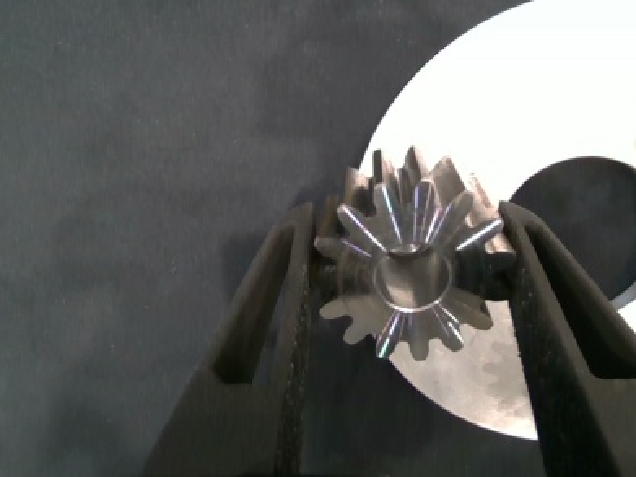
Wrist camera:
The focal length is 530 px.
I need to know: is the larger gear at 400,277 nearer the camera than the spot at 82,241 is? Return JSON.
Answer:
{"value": true}
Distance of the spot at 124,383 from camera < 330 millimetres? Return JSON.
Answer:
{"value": true}
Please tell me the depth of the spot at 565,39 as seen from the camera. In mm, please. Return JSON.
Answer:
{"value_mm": 136}
